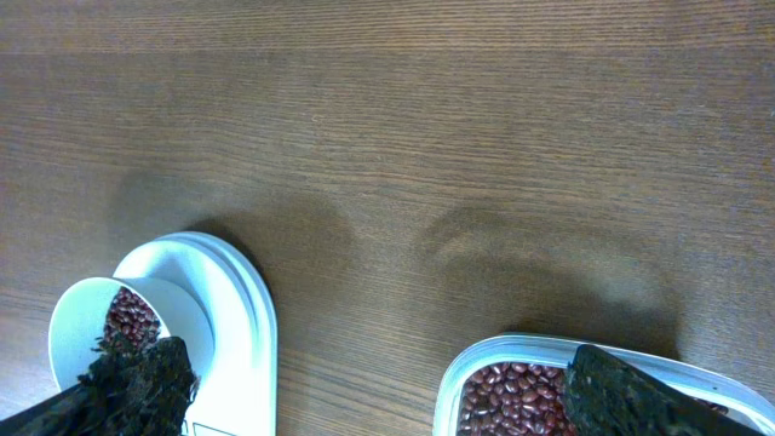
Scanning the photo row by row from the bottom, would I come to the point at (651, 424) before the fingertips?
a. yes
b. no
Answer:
a
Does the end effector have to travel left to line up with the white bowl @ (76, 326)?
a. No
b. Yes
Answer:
b
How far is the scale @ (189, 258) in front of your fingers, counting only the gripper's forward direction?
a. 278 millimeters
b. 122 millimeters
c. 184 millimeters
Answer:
c
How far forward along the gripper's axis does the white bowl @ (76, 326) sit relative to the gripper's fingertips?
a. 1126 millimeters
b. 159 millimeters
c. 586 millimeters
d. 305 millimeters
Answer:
b
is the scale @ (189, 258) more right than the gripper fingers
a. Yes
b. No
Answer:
b
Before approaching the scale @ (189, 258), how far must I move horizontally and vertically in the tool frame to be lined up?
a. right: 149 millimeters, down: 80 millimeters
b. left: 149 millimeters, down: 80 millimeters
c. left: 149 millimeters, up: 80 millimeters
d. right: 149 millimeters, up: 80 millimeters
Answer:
b
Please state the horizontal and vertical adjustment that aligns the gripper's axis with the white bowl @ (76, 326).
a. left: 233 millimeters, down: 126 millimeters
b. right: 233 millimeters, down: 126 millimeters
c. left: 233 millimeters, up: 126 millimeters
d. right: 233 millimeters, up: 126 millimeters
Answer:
a
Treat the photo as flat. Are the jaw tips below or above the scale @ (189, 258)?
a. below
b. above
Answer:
a
